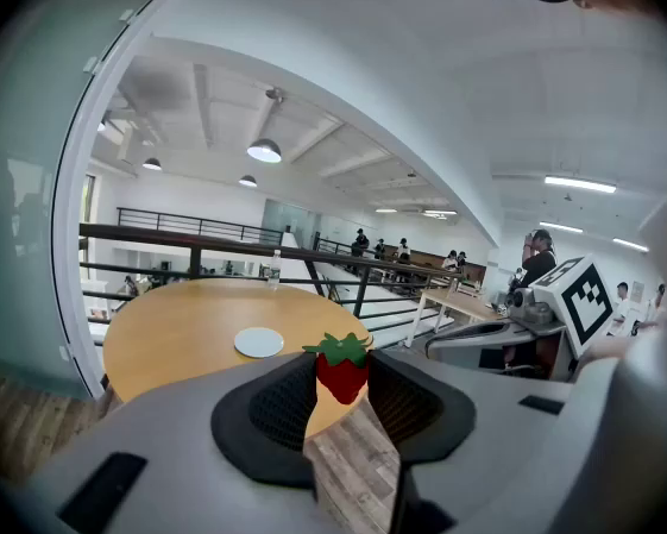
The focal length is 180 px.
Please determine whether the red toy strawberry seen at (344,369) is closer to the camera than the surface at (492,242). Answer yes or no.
Yes.
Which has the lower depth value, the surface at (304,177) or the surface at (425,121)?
Measured from the camera, the closer of the surface at (304,177) and the surface at (425,121) is the surface at (425,121).
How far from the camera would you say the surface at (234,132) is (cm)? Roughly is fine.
From the look of it, the surface at (234,132) is 389 centimeters from the camera.
